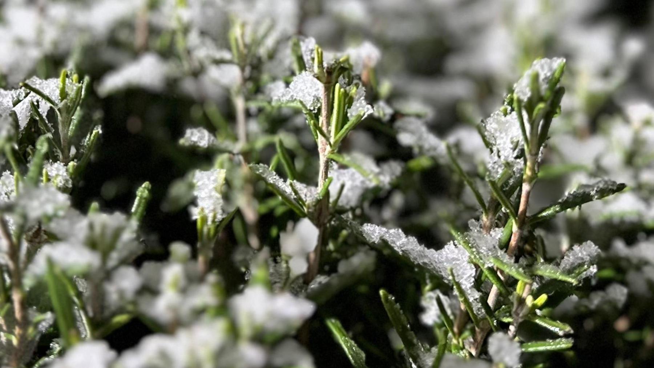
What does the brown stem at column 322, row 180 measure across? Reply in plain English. Close to 0.3 centimeters.
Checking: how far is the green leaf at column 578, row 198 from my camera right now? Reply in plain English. Close to 20.7 centimeters.
